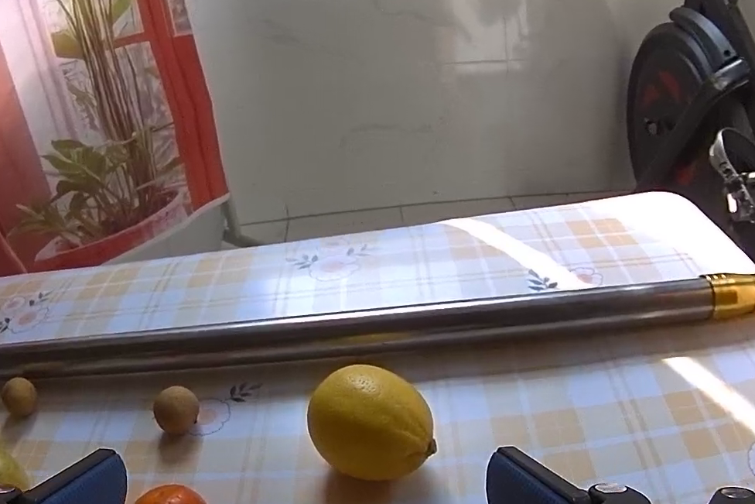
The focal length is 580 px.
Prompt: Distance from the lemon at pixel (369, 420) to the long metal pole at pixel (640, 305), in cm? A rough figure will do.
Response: 20 centimetres.

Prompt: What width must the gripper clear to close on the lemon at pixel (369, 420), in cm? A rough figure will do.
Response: 5 centimetres.

